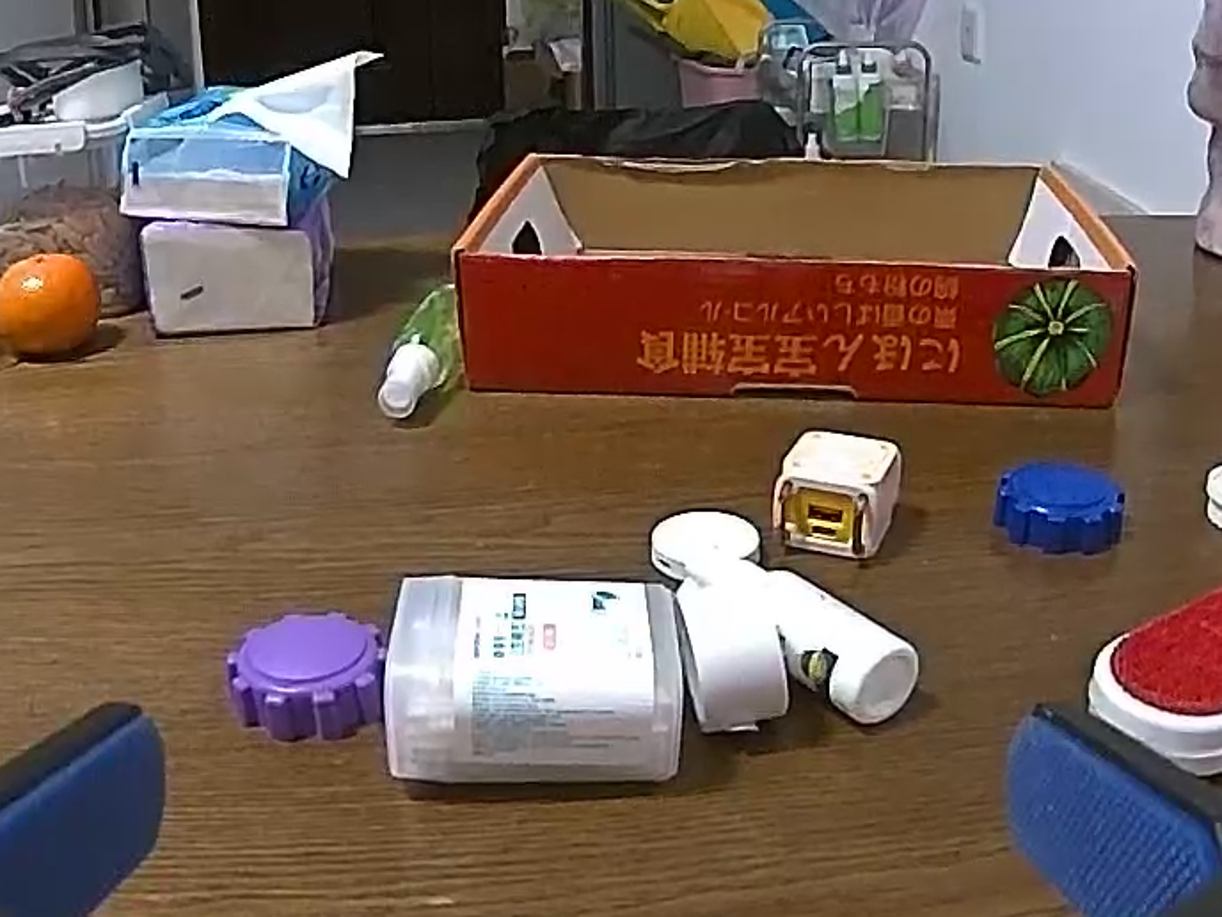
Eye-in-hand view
For the purple cap at 302,674 to get to the white pill bottle, it must be dragged across the image to the right.
Pushing the red cardboard box at 793,303 to the purple cap at 302,674 moves it, in depth from the camera, closer
Along the image's vertical axis, the white pill bottle is displaced from the red cardboard box at 793,303 in this direction: down.
To place the red cardboard box at 793,303 at the purple cap at 302,674, the robot would have to move it horizontally to the left in the image.
Taking the blue cap at 1057,507 as reference, the white pill bottle appears on the left side in the photo.
